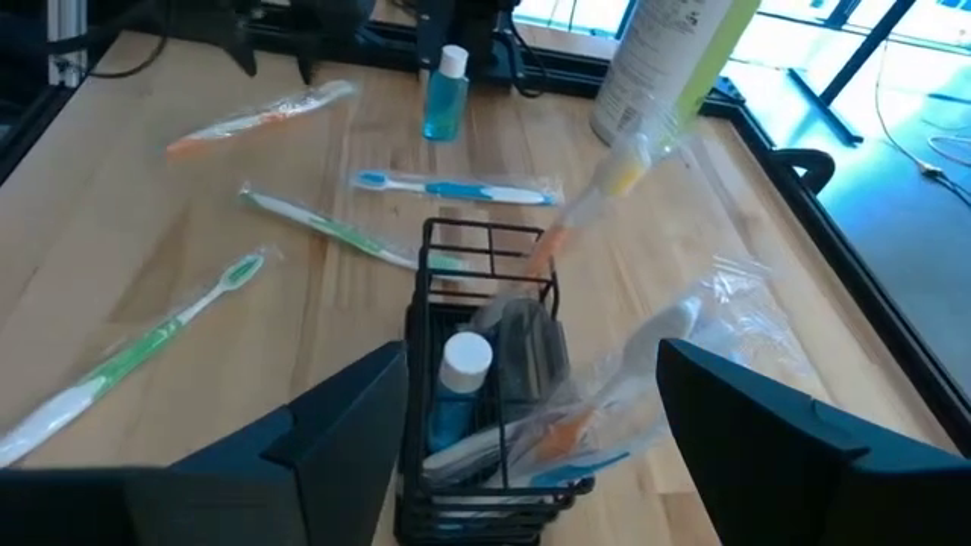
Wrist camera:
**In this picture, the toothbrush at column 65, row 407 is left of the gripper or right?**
left

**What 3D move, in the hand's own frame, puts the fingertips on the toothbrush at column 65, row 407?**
24.3 cm to the left; 10.5 cm down; 12.4 cm forward

